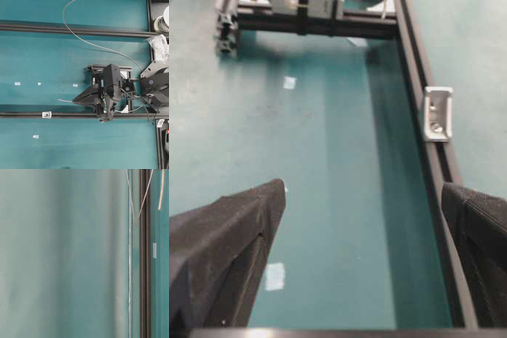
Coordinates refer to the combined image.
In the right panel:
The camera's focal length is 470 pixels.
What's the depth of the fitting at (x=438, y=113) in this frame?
33.8 cm

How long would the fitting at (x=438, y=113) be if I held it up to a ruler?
3.9 cm

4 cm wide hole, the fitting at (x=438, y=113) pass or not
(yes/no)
yes

